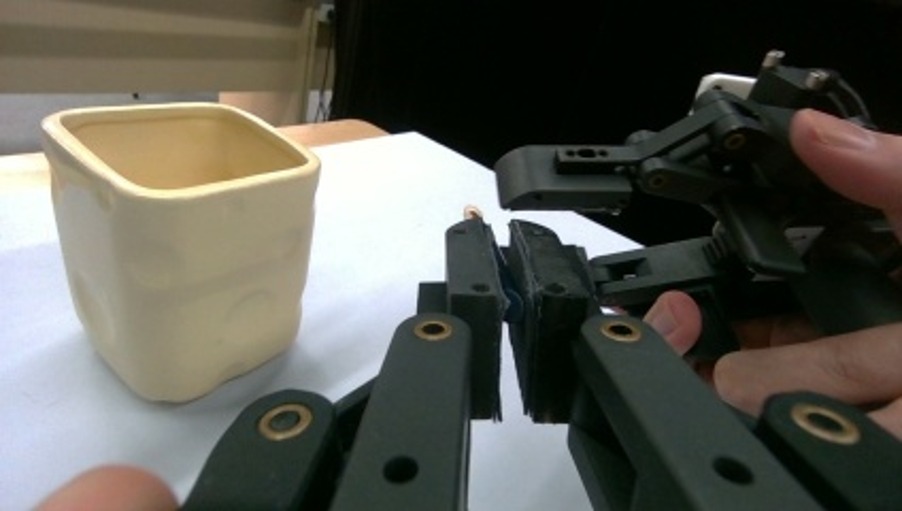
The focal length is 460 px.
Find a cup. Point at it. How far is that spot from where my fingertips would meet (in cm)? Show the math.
Where the fingertips would meet: pixel (492, 263), depth ≈ 11.2 cm
Cup: pixel (224, 282), depth ≈ 18.5 cm
Ahead = object depth - fingertip depth = 18.5 - 11.2 = 7.3 cm
Right of the fingertips ≈ -10.1 cm
Down from the fingertips ≈ 0.9 cm
Distance = √(ahead² + right² + down²) = √(7.3² + (-10.1)² + 0.9²) = 12.5 cm
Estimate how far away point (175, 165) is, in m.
0.226
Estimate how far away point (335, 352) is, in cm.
26.4
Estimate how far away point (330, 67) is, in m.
1.834
